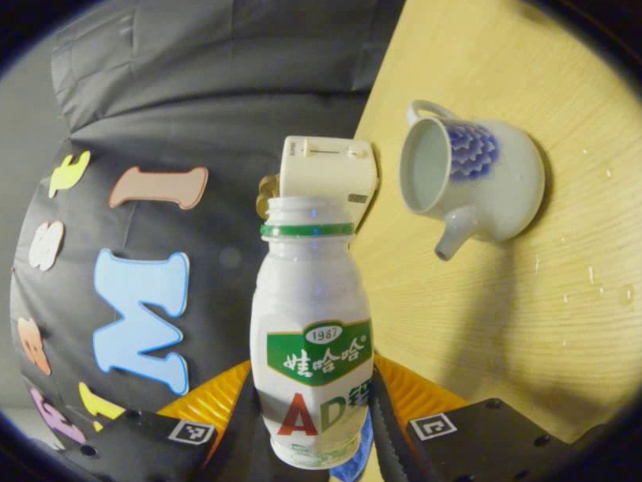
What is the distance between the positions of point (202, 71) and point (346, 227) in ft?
2.63

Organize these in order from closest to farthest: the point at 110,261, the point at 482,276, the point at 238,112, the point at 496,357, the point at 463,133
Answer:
the point at 463,133 → the point at 496,357 → the point at 482,276 → the point at 110,261 → the point at 238,112

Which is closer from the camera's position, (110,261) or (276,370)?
(276,370)

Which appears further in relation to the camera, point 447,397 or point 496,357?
point 496,357

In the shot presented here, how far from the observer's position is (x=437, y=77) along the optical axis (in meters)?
0.21

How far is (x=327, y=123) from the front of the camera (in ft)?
2.16

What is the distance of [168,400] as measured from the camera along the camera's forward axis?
0.42 metres

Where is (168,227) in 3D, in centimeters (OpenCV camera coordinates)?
(-38.5, -4.1, 55.5)

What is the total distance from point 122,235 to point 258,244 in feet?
1.31

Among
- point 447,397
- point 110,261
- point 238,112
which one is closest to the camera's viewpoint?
point 447,397

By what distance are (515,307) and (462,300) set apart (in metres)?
0.06

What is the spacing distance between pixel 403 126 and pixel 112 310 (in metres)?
0.79

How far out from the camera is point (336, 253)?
9.5cm

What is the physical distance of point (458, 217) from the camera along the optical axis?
11.3 centimetres

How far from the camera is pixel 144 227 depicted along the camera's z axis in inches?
21.51

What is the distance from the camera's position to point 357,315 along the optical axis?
0.09 metres

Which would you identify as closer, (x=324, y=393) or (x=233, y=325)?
(x=324, y=393)

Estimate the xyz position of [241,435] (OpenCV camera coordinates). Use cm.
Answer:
(-2.8, 8.1, 6.2)

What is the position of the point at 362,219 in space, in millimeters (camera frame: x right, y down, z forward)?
(89, -54, 539)

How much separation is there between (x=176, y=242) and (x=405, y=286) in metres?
0.53

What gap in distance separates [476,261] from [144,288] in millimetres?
648

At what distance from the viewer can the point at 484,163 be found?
0.10 meters

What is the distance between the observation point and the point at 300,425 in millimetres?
84
